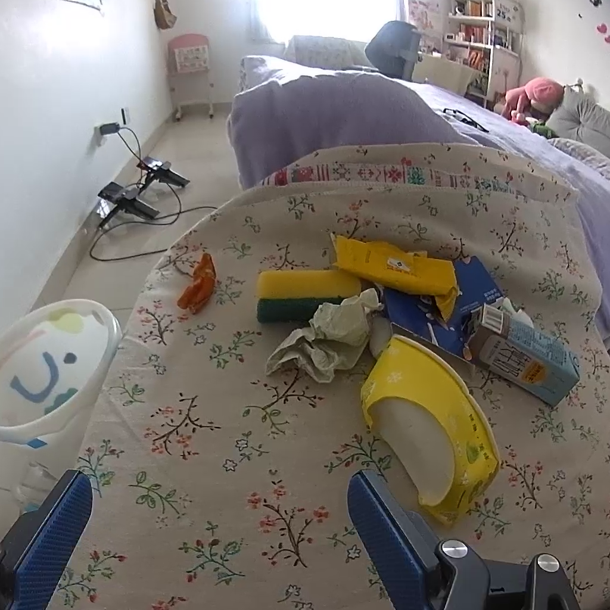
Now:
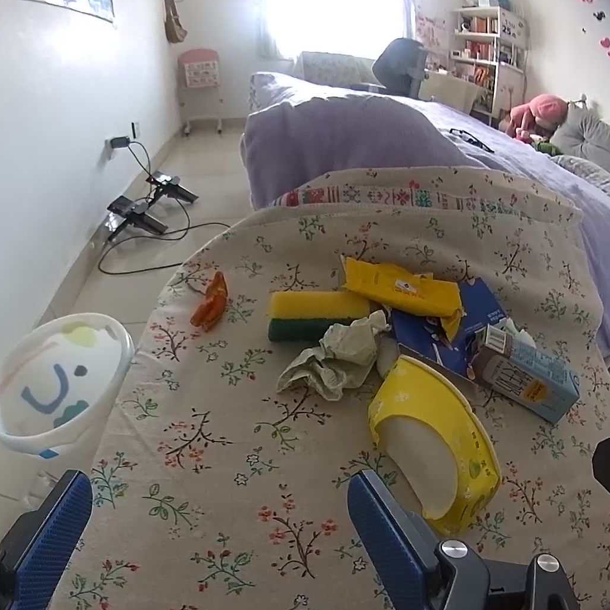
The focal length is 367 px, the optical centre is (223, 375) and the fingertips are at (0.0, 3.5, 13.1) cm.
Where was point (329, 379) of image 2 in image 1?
[320, 360]
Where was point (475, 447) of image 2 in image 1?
[472, 430]
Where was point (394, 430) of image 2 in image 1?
[388, 412]
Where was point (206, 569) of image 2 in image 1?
[195, 558]
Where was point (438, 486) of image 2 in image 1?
[434, 471]
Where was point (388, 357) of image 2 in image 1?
[380, 336]
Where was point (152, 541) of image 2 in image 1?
[138, 530]
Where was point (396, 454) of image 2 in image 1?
[390, 437]
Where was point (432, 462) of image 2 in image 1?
[427, 446]
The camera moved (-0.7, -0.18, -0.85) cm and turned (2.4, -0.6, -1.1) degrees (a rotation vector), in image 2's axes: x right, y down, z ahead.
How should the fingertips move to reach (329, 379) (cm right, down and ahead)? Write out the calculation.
Match in image 1: (320, 360)
Lens distortion: small
With the camera's turn undone = (320, 360) rotated by (-2.4, 0.6, 1.1) degrees = (324, 377)
Disparity in x = 324 - 329 = -5 px, too small to triangulate
Estimated depth: about 27.5 cm
Right of the camera: about 8.2 cm
Down from the camera: about 0.3 cm
Offset = (right, down, depth) - fingertips = (8.2, 0.3, 27.5) - (0.0, 3.5, 13.1) = (8.2, -3.2, 14.4) cm
Between the fingers? no
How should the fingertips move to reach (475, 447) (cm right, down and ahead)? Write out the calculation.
Match in image 1: (472, 430)
Lens distortion: too large to triangulate
Estimated depth: about 19.8 cm
Right of the camera: about 16.7 cm
Down from the camera: about 4.8 cm
Offset = (right, down, depth) - fingertips = (16.7, 4.8, 19.8) - (0.0, 3.5, 13.1) = (16.7, 1.3, 6.7) cm
Between the fingers? no
